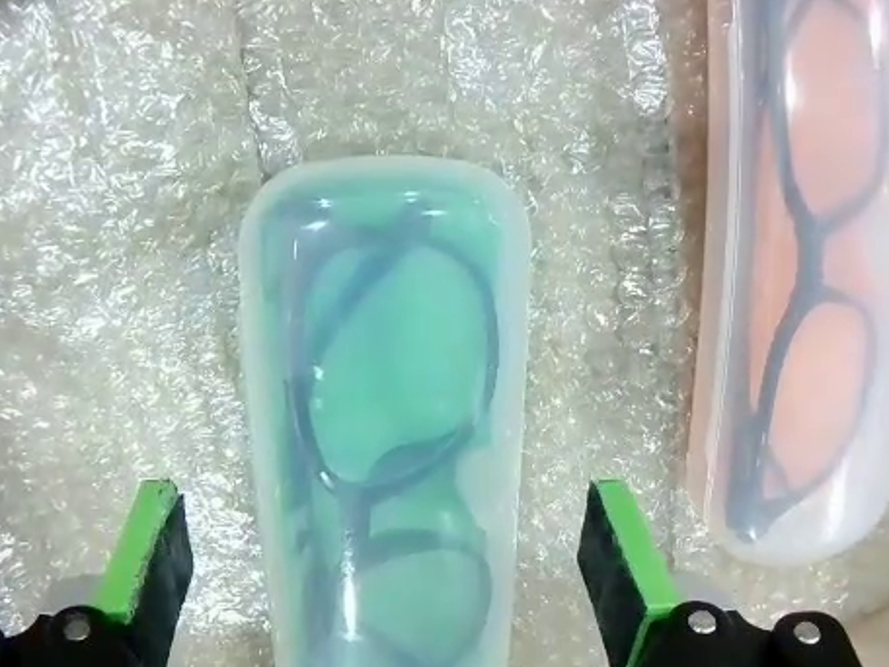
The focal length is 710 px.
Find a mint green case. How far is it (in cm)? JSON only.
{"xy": [386, 445], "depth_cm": 15.5}
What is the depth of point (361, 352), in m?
0.149
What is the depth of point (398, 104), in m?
0.153
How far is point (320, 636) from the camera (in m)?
0.168
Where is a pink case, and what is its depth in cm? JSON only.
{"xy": [810, 229], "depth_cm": 15.0}
